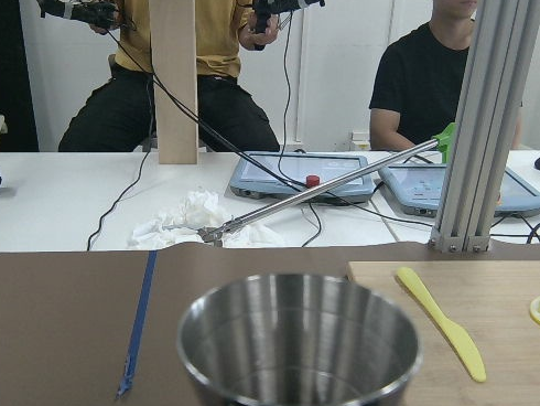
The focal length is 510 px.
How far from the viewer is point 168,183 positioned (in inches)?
44.44

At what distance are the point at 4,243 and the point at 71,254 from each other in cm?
30.6

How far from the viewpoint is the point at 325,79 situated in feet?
8.270

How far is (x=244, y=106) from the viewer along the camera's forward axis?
4.855ft

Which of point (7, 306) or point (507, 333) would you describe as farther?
point (7, 306)

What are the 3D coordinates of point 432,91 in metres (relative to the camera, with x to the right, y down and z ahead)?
(0.521, -0.359, 1.672)

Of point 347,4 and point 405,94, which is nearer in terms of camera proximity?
point 405,94

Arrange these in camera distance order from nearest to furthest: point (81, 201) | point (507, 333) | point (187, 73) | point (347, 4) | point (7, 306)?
1. point (507, 333)
2. point (7, 306)
3. point (81, 201)
4. point (187, 73)
5. point (347, 4)

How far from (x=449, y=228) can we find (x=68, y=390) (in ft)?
1.550

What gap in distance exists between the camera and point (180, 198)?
3.469 ft

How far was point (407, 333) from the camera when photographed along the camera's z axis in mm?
235

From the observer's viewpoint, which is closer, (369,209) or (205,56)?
(369,209)

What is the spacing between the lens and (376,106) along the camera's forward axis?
1713 millimetres

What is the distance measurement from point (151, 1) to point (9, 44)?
4.420 feet

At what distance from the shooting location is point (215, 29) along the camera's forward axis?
5.138 feet

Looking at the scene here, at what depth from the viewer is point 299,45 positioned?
243.8cm

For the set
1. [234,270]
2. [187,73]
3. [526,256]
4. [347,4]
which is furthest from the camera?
[347,4]

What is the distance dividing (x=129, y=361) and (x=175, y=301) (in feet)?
0.326

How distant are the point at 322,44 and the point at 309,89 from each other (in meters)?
0.219

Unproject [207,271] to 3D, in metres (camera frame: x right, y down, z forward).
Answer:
(-0.075, 0.082, 0.610)

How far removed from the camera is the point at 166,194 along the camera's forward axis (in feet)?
3.519

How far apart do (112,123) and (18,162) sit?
0.931ft

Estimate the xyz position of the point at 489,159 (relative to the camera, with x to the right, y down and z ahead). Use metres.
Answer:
(0.259, -0.051, 0.618)
